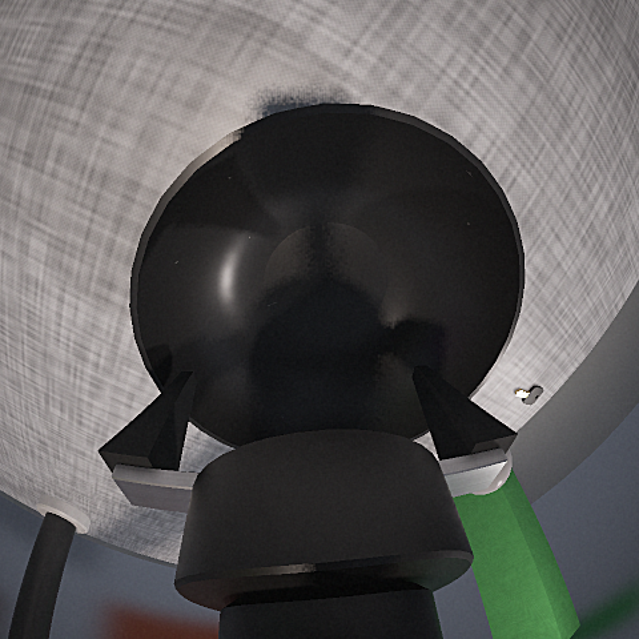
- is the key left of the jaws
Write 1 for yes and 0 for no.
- 0
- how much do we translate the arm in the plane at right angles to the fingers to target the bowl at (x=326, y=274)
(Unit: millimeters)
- right: 12 mm, up: 28 mm
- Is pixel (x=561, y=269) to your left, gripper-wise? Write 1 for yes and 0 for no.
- 0
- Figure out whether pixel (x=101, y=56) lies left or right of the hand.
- left
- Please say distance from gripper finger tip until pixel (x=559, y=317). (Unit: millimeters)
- roughly 214 mm
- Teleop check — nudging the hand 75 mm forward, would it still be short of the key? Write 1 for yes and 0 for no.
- 0
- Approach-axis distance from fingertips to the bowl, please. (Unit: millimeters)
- roughly 45 mm
